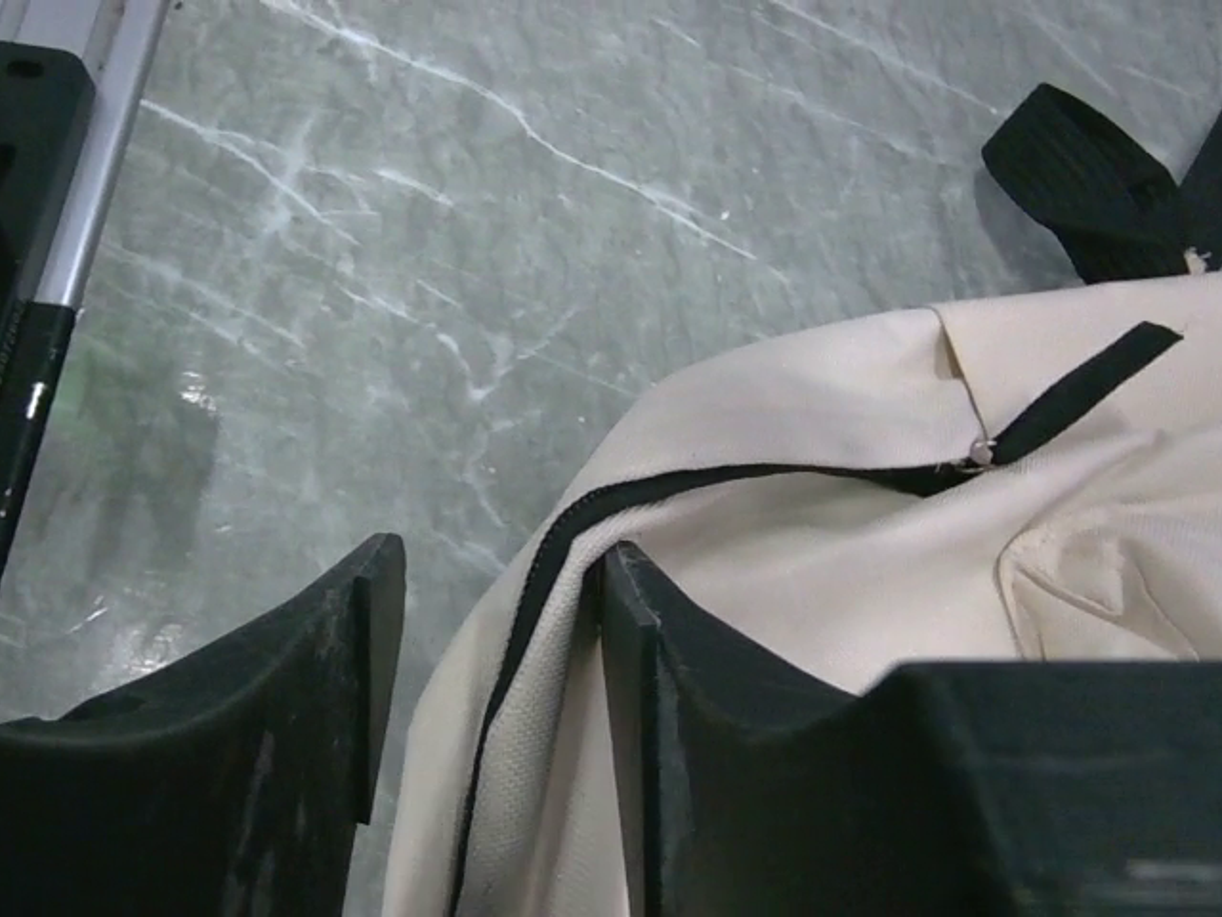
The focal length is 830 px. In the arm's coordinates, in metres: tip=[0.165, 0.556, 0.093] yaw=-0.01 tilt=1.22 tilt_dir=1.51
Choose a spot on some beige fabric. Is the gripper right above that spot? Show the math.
Beige fabric: pixel (1129, 545)
Spot straight below the gripper: (477, 624)
Offset right in the image: about 0.149 m
Offset up in the image: about 0.011 m
Image right, in the arm's axes = (cos(yaw), sin(yaw)) = (cos(-0.01), sin(-0.01)) = (1.000, -0.010)
Image up, in the arm's axes = (-sin(yaw), cos(yaw)) = (0.010, 1.000)
Move = offset right * image right + offset up * image up = 0.149 * (1.000, -0.010) + 0.011 * (0.010, 1.000) = (0.149, 0.010) m
New position = tip + move = (0.165, 0.556) + (0.149, 0.010) = (0.314, 0.566) m
Distance to move = sqrt(0.149^2 + 0.010^2) = 0.149 m
Lined up (within 0.02 m)? 0.149 >= 0.02, so no
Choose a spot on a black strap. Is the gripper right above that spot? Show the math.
Black strap: pixel (1140, 228)
Spot straight below the gripper: (477, 624)
Offset right in the image: about 0.203 m
Offset up in the image: about 0.120 m
Image right, in the arm's axes = (cos(yaw), sin(yaw)) = (cos(-0.01), sin(-0.01)) = (1.000, -0.010)
Image up, in the arm's axes = (-sin(yaw), cos(yaw)) = (0.010, 1.000)
Move = offset right * image right + offset up * image up = 0.203 * (1.000, -0.010) + 0.120 * (0.010, 1.000) = (0.204, 0.118) m
New position = tip + move = (0.165, 0.556) + (0.204, 0.118) = (0.369, 0.674) m
Distance to move = sqrt(0.204^2 + 0.118^2) = 0.236 m
Lined up (within 0.02 m)? 0.236 >= 0.02, so no
